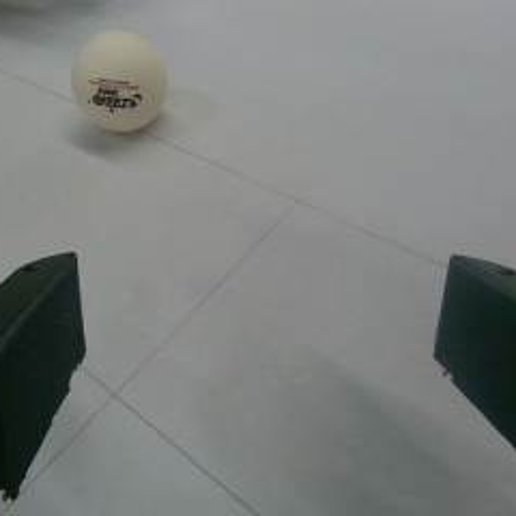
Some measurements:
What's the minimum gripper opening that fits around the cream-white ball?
To grasp the cream-white ball, the gripper must open about 4 centimeters.
